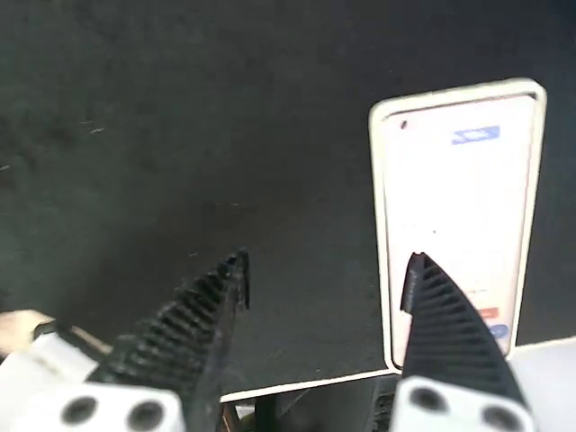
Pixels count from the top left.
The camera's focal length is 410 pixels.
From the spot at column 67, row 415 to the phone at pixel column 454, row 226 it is 18.3 cm.
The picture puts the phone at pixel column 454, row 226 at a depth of 20.3 cm.
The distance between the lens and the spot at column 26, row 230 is 20.9 cm.
